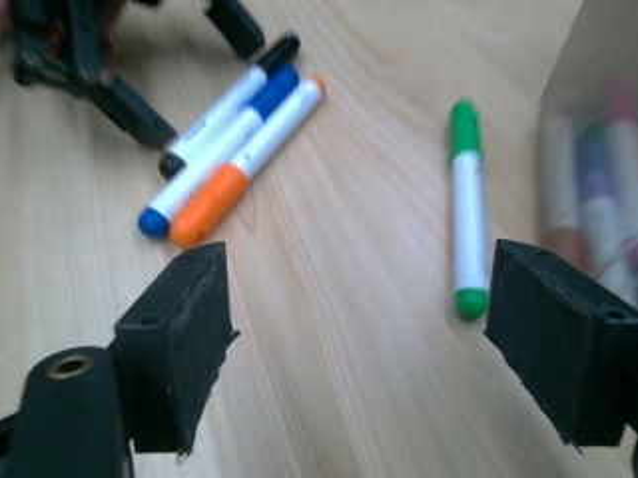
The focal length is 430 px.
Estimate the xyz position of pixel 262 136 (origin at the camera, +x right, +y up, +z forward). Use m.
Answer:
(-0.030, 0.054, 0.228)

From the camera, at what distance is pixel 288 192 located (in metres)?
0.226

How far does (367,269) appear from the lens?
0.202m

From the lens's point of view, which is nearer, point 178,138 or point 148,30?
point 178,138

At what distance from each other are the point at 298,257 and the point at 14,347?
122 mm

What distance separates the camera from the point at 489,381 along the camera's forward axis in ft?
0.572

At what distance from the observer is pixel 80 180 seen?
0.227 metres

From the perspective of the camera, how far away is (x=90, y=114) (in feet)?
0.837

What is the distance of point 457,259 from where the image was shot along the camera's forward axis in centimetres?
19.4

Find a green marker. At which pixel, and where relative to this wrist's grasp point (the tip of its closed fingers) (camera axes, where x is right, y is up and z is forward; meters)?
(469, 204), offset (0.062, 0.023, 0.095)

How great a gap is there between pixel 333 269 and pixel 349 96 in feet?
0.414

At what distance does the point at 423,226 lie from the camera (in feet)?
0.711

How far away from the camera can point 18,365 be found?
0.566 ft

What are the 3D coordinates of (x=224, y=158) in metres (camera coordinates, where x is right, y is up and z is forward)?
(-0.048, 0.041, 0.222)

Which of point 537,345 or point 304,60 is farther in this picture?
point 304,60

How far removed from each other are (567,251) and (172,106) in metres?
0.227

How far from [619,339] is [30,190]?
0.253 meters

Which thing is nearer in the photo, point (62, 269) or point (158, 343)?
point (158, 343)
